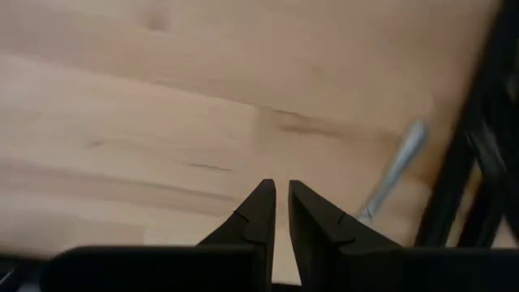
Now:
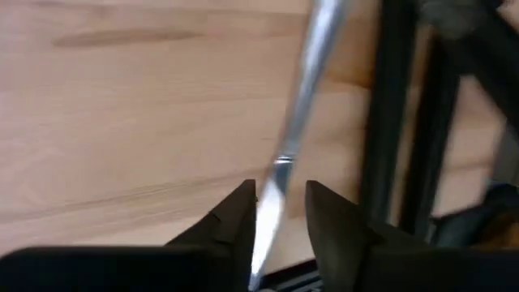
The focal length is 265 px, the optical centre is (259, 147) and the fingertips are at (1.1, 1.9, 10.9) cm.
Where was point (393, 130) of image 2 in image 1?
[449, 209]
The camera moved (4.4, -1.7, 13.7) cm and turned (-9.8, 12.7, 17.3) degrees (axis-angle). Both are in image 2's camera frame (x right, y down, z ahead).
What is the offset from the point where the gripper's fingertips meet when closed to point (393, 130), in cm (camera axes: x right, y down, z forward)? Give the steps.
Same point in image 1: (449, 209)
Lens distortion: small, but the point shifts too little to triangulate reliably
Estimated depth ≈ 19.5 cm
Right of the camera = (x − centre x) × depth ÷ focal length = (393 − 259) × 19.5 ÷ 265 = 9.9 cm
Down from the camera = (y − centre y) × depth ÷ focal length = (130 − 147) × 19.5 ÷ 265 = -1.3 cm
From the fingertips = (right, down, depth) − fingertips = (9.9, -1.3, 19.5) − (1.1, 1.9, 10.9) = (8.8, -3.2, 8.6) cm
Would closing now pinch that exact spot? no
